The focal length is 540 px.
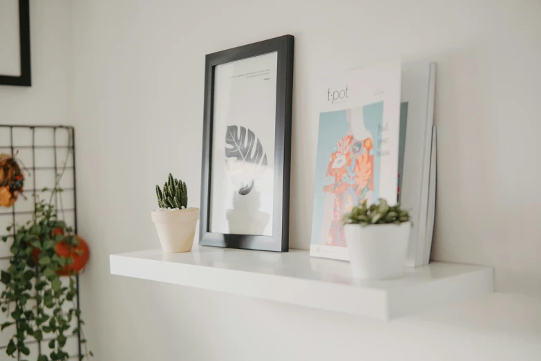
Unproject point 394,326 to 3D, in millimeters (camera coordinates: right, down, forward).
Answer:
(230, 271, 1003)

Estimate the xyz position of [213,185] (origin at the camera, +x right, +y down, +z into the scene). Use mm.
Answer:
(-139, 13, 1311)

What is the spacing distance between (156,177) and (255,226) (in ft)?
1.60

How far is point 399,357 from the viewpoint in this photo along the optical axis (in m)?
0.99

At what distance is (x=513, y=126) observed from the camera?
2.77ft

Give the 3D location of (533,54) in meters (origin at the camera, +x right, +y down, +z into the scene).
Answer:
(0.40, -0.19, 0.82)

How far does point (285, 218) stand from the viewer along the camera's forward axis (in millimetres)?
1148

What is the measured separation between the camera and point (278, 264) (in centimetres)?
97

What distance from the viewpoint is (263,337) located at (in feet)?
4.10

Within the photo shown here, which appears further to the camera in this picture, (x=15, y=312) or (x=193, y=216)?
(x=15, y=312)

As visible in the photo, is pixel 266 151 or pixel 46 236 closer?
pixel 266 151

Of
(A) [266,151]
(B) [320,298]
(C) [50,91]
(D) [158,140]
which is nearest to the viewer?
(B) [320,298]

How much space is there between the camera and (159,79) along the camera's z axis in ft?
5.08

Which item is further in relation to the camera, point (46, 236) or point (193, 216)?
point (46, 236)

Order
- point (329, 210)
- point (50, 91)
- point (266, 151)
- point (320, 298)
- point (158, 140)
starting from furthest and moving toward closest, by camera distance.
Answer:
point (50, 91) → point (158, 140) → point (266, 151) → point (329, 210) → point (320, 298)

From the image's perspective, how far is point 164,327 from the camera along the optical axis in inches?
61.7

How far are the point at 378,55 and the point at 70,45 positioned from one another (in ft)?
4.30

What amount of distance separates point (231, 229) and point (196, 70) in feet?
1.50

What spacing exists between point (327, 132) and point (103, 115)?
3.28ft

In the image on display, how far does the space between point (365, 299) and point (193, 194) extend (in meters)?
0.80

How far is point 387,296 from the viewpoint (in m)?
0.70

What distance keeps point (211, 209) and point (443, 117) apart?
0.61 meters

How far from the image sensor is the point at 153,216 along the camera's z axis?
47.4 inches
